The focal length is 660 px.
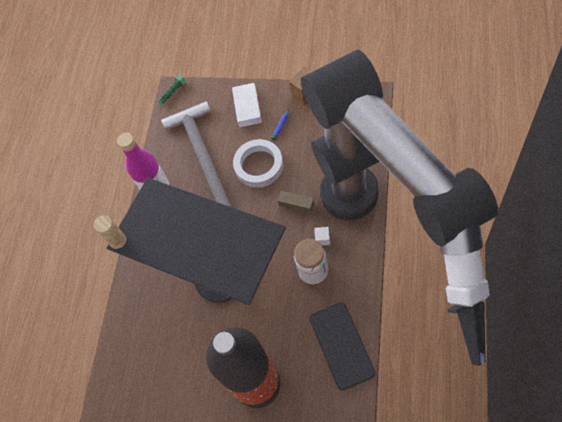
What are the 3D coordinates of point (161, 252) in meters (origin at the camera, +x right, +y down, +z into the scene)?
(-0.207, 0.072, 1.154)

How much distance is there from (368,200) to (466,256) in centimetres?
33.7

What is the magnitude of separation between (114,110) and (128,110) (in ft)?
0.188

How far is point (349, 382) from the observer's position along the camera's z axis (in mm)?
1214

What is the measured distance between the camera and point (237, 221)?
1.161m

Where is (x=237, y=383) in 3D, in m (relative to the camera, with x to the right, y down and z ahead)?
(-0.066, 0.267, 1.022)

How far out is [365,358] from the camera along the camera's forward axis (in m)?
1.228

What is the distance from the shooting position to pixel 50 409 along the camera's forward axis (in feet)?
7.331

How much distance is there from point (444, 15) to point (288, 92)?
1.496 m

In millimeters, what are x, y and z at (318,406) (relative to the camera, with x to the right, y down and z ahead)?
(69, 359, 1210)

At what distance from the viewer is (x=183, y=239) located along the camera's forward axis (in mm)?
1160

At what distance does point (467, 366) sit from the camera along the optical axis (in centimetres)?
211.6

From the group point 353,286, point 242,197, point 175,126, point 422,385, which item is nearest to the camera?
point 353,286

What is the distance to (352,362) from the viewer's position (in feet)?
4.032

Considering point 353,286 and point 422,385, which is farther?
point 422,385

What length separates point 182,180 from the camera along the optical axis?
145.7 cm

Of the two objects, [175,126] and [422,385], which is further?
[422,385]

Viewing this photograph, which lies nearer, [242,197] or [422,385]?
[242,197]

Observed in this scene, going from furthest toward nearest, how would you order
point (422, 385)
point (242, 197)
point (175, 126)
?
1. point (422, 385)
2. point (175, 126)
3. point (242, 197)

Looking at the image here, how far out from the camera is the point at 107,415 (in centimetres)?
125.4

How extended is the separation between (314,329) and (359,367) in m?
0.111

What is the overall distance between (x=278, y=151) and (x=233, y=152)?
0.358 feet

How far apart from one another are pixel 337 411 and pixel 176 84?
2.706ft
